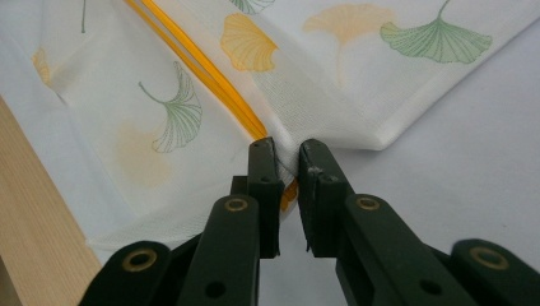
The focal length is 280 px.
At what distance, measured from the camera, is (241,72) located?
14.1 cm

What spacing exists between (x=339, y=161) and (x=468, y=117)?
0.227 ft

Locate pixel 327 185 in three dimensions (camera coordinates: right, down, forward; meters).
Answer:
(0.016, 0.009, 0.075)

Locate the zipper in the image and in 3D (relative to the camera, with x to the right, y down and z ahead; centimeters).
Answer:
(203, 70), at (-3.9, -4.8, 16.1)

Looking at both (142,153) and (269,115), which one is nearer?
(269,115)

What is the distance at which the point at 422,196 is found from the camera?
13.4cm

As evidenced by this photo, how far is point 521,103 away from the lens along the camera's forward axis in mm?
137

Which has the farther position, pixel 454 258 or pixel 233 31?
pixel 233 31

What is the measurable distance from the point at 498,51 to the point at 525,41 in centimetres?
1.4

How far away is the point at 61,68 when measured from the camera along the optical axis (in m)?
0.215

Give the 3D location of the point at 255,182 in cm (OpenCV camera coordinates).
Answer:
(-0.4, 0.8, 7.7)

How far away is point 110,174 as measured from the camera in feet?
0.586

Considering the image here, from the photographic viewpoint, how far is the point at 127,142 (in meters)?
0.182

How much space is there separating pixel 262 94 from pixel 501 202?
120 mm

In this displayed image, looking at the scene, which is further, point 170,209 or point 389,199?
point 170,209

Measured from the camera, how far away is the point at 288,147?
0.358 ft

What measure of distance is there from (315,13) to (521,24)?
114 millimetres

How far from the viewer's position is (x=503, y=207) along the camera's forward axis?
4.91 inches
